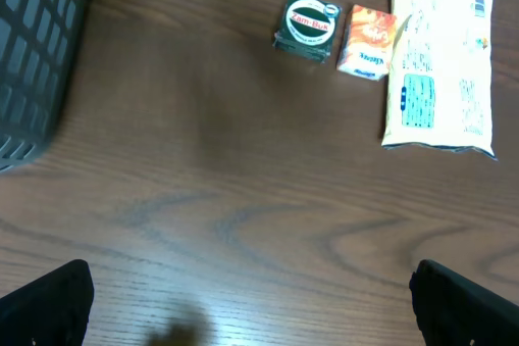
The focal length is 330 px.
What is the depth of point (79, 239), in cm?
32.9
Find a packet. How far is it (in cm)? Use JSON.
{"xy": [440, 70], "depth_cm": 36.3}
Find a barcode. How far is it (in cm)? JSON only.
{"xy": [478, 5], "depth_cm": 37.7}
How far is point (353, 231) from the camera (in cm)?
36.3
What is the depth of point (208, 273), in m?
0.340
